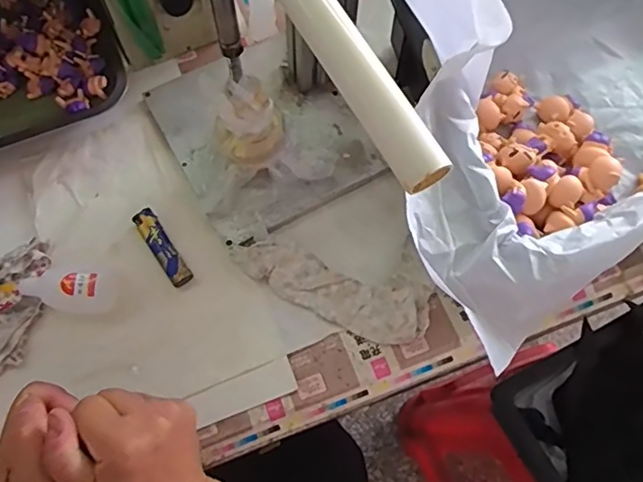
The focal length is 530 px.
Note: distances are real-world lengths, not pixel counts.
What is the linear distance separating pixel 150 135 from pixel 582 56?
447mm

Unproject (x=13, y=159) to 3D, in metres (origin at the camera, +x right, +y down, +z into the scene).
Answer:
(-0.308, -0.081, 0.520)

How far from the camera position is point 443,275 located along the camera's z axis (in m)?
0.405

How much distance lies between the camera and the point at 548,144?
485mm

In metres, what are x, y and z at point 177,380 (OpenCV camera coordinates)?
(-0.123, 0.119, 0.450)

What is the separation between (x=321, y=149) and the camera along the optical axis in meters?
0.525

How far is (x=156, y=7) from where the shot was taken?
51.7 cm

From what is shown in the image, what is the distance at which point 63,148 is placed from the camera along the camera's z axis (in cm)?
53.4

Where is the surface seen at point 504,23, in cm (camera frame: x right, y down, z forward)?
(13.0, -15.5, 38.9)

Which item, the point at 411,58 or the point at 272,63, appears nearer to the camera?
the point at 411,58

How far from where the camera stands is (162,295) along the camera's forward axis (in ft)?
1.558

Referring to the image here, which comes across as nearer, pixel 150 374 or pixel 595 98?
pixel 150 374

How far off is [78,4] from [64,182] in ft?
0.657

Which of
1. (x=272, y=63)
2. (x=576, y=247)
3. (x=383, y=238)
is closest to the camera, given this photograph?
(x=576, y=247)

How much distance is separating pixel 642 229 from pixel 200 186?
0.366 meters

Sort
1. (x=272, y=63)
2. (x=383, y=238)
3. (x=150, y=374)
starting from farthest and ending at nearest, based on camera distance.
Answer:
1. (x=272, y=63)
2. (x=383, y=238)
3. (x=150, y=374)

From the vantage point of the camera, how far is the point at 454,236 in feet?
1.353

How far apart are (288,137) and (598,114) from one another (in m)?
0.304

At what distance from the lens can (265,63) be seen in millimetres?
560

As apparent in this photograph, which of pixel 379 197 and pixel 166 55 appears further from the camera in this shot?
pixel 166 55

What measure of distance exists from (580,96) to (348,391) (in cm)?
36.6

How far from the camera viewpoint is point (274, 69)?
559mm

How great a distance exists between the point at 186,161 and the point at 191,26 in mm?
153
